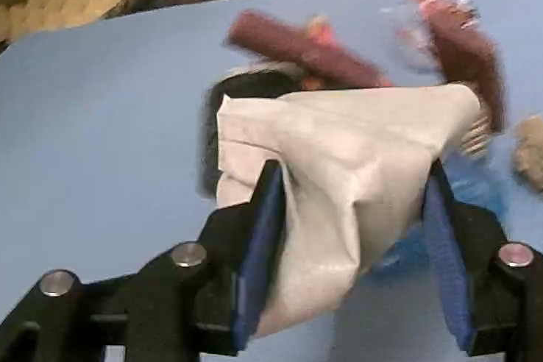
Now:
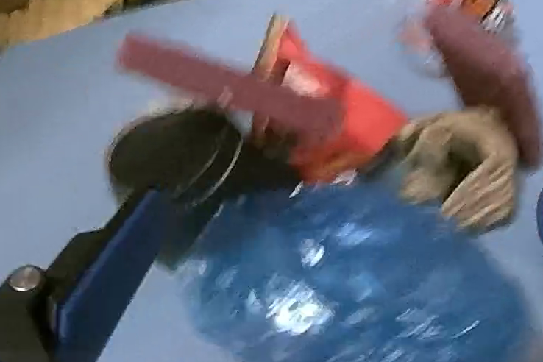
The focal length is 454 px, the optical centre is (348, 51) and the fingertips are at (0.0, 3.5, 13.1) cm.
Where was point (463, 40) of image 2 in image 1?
[453, 33]
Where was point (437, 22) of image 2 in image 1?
[433, 21]
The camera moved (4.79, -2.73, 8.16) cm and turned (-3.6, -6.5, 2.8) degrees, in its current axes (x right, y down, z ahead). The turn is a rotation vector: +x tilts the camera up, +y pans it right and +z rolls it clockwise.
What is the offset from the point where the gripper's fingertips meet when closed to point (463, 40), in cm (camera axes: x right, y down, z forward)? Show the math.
Same point in image 1: (453, 33)
Lens distortion: small
Without the rotation = (453, 33) rotated by (3.6, 6.5, -2.8) degrees = (508, -3)
Parallax in x = 508 - 463 = 45 px
Pixels from centre = 508 - 348 = 160 px
Depth = (focal length * move right - pixels from centre * move ahead) / parallax = (454 * 4.79 - 160 * 8.16) / 45 = (2174.66 - 1305.6) / 45 = 869.06 / 45 = 19.3 cm
Right of the camera ~ 5.1 cm
Down from the camera ~ -0.5 cm
Offset = (right, down, depth) - fingertips = (5.1, -0.5, 19.3) - (0.0, 3.5, 13.1) = (5.1, -4.0, 6.2) cm
Between the fingers? no
